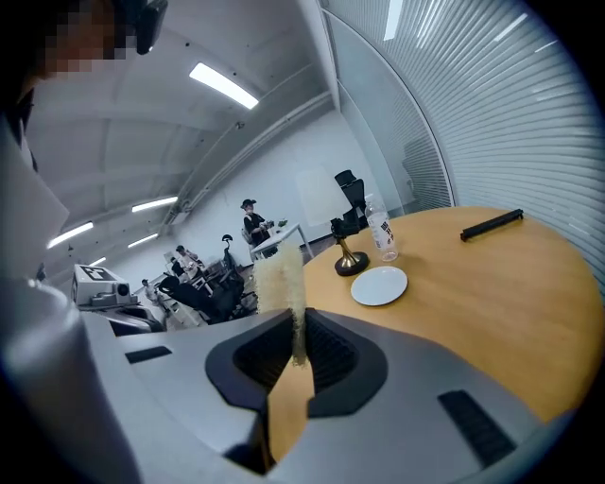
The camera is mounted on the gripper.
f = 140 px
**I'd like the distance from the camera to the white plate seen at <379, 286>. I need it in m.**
0.351m

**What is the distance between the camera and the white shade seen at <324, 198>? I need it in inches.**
16.2in

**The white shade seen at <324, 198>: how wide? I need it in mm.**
122mm

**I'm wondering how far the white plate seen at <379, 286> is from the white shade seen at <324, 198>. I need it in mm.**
293mm

